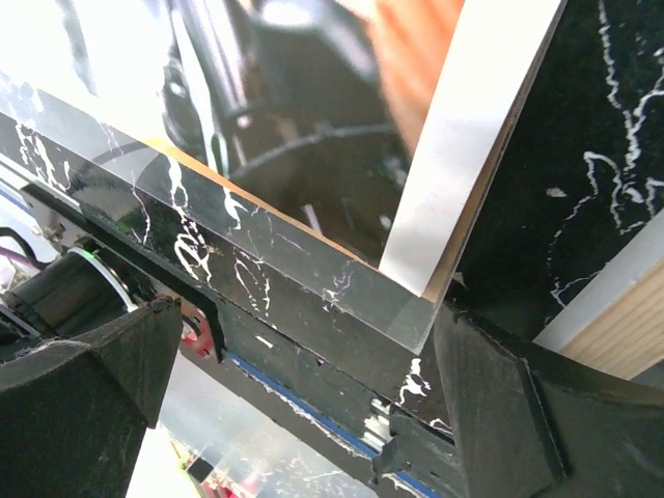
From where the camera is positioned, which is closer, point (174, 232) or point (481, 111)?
point (481, 111)

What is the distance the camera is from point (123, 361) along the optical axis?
10.5 cm

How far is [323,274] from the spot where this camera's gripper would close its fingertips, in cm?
3.1

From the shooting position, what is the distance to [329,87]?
0.388 ft

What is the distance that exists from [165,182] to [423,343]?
13.5 cm

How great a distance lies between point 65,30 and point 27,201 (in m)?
0.222

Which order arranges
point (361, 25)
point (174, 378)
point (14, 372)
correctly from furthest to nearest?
1. point (174, 378)
2. point (361, 25)
3. point (14, 372)

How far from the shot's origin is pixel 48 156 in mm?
278

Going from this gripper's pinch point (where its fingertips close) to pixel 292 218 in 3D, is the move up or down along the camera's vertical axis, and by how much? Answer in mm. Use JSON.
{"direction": "up", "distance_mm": 30}

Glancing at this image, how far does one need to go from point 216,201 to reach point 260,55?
81 millimetres

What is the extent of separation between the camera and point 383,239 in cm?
14.3

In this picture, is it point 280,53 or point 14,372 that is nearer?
point 14,372

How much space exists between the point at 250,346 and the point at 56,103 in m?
0.170

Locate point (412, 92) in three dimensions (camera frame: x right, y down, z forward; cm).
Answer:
(1.9, -3.7, 10.6)

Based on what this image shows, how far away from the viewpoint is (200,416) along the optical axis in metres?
0.487

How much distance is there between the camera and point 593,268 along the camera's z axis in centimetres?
11.1

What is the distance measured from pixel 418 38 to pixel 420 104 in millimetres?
15

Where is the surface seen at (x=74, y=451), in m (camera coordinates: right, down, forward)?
(-0.049, 0.039, 0.084)

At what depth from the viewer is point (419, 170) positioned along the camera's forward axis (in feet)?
0.388

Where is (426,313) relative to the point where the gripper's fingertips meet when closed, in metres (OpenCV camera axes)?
(0.042, 0.003, 0.005)

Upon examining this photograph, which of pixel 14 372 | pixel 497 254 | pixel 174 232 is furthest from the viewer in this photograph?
pixel 174 232

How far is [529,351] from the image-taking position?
0.096 metres

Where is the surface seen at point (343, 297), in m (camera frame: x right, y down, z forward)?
(0.005, 0.019, 0.180)

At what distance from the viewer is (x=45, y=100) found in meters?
0.229

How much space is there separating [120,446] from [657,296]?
118 millimetres

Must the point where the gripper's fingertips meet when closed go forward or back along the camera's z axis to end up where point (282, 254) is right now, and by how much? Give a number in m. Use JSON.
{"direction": "forward", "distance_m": 0.038}

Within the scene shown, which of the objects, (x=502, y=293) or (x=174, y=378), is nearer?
(x=502, y=293)
